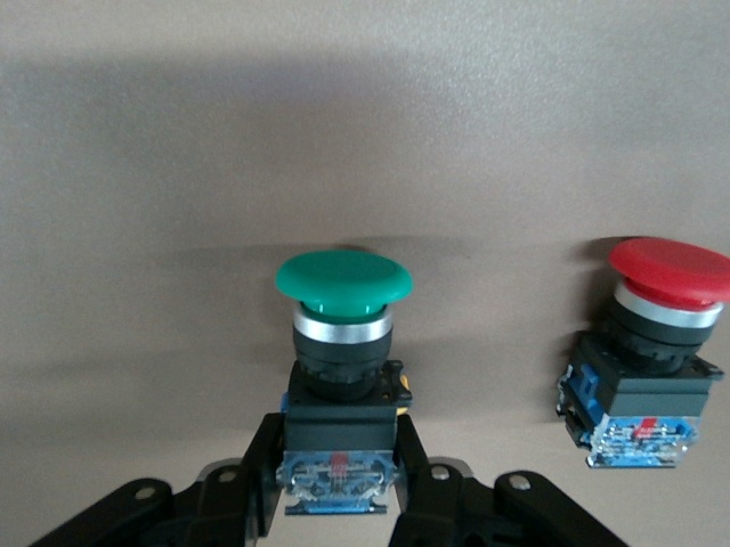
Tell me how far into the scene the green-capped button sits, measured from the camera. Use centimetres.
11.8 cm
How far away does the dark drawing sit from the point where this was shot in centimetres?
not in this picture
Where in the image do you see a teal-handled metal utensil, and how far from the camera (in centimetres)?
not in this picture
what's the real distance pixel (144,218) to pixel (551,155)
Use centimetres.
12.9 cm
